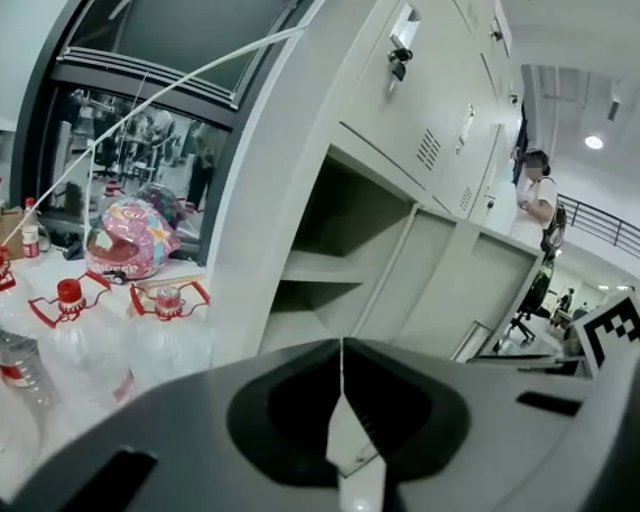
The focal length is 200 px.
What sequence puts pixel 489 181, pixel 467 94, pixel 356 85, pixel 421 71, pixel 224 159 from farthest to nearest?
pixel 224 159, pixel 489 181, pixel 467 94, pixel 421 71, pixel 356 85

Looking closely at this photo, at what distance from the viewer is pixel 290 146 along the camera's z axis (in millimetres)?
252

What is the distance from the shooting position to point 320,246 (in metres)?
0.58

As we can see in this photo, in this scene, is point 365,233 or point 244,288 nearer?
point 244,288

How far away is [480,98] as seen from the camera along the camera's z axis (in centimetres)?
33.6

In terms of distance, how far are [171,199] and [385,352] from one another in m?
1.10

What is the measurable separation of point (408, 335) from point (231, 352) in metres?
0.35

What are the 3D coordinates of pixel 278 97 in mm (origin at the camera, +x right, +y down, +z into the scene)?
(-105, -368, 379)

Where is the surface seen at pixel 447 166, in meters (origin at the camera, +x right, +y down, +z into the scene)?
(0.293, -0.209, 0.374)

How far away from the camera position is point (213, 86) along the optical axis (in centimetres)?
58.1

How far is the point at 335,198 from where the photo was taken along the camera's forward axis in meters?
0.62

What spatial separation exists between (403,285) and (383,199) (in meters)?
0.22

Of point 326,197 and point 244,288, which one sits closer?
point 244,288

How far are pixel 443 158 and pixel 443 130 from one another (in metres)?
0.06

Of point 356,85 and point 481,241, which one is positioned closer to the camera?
point 356,85

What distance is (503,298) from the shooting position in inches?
9.65

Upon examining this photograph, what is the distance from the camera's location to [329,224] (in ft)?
2.08

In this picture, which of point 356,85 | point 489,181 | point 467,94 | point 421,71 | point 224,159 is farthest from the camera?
point 224,159

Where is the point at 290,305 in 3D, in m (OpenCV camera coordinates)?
(-0.098, 0.160, 0.629)

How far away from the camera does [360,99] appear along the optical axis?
0.21 meters

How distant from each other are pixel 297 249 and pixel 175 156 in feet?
2.56

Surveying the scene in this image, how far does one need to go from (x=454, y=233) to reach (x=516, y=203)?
1.04 meters

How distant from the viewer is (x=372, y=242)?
1.572 ft
